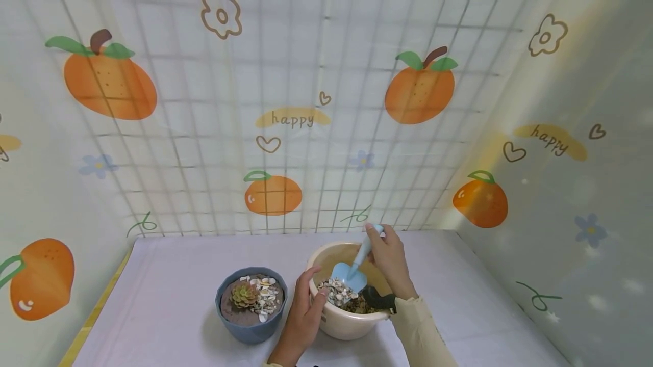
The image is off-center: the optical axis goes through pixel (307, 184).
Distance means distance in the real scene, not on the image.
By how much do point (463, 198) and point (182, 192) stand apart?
808 mm

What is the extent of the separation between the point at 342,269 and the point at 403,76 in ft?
1.483

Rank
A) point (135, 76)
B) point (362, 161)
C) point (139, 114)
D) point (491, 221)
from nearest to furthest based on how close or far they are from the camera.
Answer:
point (135, 76), point (139, 114), point (362, 161), point (491, 221)

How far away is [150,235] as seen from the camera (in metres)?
0.755

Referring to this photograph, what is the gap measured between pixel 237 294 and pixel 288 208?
304mm

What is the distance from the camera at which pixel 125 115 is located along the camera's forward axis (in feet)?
1.703

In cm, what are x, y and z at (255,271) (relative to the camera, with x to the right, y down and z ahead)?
(-11.2, 20.9, 54.8)

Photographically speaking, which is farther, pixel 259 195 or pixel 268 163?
pixel 259 195

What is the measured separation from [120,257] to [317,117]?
66.8 cm

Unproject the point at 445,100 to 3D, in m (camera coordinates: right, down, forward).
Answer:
(0.300, -0.203, 0.551)

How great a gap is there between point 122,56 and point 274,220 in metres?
0.539

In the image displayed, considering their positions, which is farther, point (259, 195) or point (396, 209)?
point (396, 209)

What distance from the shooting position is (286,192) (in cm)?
69.4

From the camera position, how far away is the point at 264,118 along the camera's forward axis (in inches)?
21.41

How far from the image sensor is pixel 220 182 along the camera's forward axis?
65.3 cm

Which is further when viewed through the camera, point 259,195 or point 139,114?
point 259,195

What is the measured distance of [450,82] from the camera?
52.8cm

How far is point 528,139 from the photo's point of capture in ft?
1.924

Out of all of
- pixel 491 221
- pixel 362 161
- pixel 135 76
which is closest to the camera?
pixel 135 76

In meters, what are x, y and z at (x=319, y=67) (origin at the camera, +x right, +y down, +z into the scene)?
(0.023, -0.249, 0.488)

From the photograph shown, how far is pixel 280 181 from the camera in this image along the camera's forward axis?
665mm

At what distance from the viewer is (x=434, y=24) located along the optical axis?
1.482 feet

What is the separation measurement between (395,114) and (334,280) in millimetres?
414
